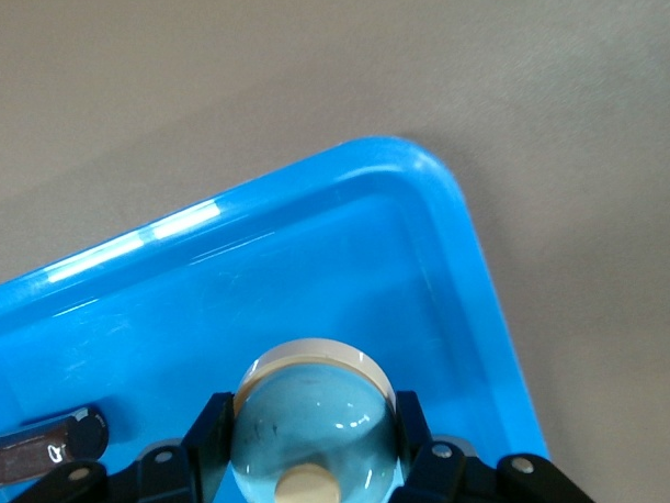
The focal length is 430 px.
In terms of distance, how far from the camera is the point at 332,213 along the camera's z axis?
0.671ft

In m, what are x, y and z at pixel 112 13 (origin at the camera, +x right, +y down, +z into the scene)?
(-0.108, -0.116, 0.208)

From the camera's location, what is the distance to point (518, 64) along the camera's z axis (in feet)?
0.612

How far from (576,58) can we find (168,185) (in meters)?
0.200

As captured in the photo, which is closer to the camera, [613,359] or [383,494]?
[383,494]

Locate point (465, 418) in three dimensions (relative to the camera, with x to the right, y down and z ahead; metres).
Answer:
(0.066, 0.085, 0.212)

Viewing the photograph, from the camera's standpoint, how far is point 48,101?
0.220m

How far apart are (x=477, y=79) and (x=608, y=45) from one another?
56 mm

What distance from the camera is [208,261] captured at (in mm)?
220

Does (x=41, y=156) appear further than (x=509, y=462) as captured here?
Yes

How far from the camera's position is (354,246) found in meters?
0.207

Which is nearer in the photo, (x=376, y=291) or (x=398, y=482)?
(x=398, y=482)

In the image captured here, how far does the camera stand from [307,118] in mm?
203

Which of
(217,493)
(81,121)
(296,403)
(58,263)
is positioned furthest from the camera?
(217,493)

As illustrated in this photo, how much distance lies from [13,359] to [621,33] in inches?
13.93

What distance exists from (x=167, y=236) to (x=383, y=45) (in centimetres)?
12.9

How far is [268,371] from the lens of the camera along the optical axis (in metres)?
0.155

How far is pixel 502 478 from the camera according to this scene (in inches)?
3.99

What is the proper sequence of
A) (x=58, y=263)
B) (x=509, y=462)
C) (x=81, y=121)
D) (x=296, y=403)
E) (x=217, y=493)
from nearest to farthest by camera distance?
(x=509, y=462) < (x=296, y=403) < (x=58, y=263) < (x=81, y=121) < (x=217, y=493)

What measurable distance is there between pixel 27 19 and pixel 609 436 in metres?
0.359

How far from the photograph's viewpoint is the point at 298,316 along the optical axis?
0.218 metres

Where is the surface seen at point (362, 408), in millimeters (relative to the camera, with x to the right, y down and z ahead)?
(9, 51, 137)

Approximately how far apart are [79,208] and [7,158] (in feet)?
0.155
